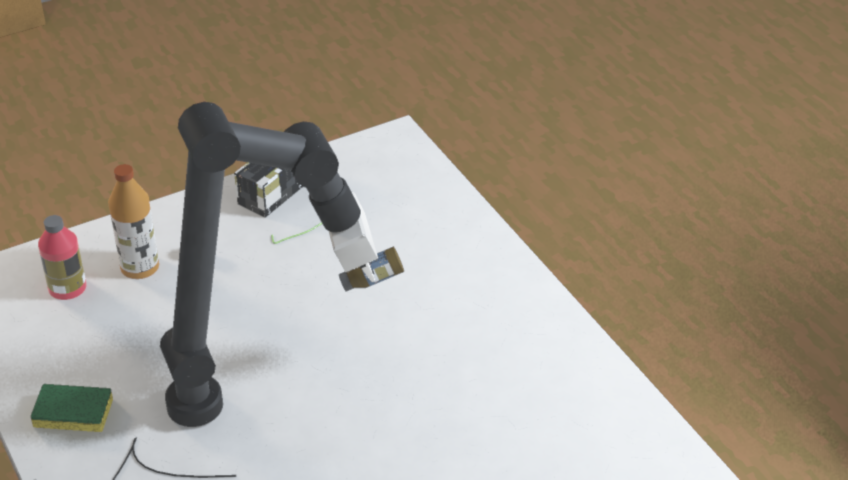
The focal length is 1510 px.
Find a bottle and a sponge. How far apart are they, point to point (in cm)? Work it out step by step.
Bottle: at (61, 260), depth ≈ 246.6 cm
Sponge: at (72, 407), depth ≈ 231.0 cm
Gap across the image ≈ 22.9 cm
Depth gap = 246.6 - 231.0 = 15.6 cm
Straight-line distance = sqrt(gap across the image^2 + depth gap^2) = sqrt(22.9^2 + 15.6^2) = 27.7 cm
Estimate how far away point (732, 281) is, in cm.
380.3
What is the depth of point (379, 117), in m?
4.316
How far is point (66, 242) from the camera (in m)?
2.461
